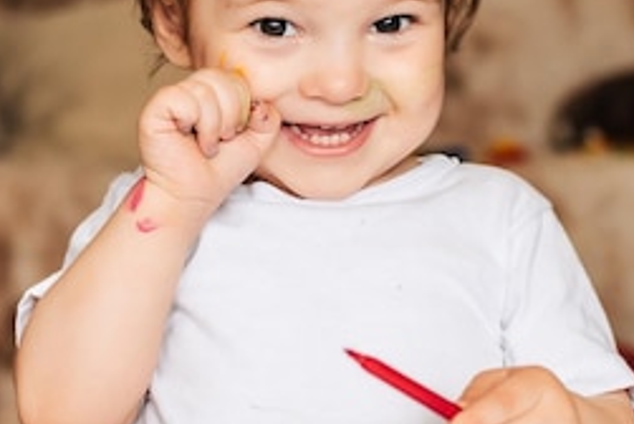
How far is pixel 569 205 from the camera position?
10.0ft

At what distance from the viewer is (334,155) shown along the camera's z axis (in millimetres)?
1111

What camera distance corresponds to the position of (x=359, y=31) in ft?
3.47

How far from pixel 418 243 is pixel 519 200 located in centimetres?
8

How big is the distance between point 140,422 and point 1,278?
6.66ft

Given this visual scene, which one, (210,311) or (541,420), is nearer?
(541,420)

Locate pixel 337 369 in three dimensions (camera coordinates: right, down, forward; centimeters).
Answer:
(1, 9, 109)

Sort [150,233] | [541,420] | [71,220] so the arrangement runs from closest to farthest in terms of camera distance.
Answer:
[541,420]
[150,233]
[71,220]

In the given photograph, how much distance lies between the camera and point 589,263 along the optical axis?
3.10m

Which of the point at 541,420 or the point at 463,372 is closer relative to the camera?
the point at 541,420

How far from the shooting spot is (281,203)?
114 cm

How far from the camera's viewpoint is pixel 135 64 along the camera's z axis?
3.27m

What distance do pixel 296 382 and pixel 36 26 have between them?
2377 millimetres

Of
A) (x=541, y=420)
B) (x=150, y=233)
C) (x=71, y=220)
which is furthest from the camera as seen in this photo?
(x=71, y=220)

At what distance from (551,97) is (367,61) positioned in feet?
8.16

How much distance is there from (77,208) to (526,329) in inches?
78.2

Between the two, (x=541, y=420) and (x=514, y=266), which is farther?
(x=514, y=266)

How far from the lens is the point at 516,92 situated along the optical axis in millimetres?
3510

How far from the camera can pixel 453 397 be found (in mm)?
1106

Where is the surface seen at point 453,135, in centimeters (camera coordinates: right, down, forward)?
(25, -14, 348)

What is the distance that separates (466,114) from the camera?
350 cm

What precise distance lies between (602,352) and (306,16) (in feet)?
0.85

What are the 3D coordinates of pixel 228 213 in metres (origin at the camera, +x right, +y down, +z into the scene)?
(-0.05, 0.00, 1.14)
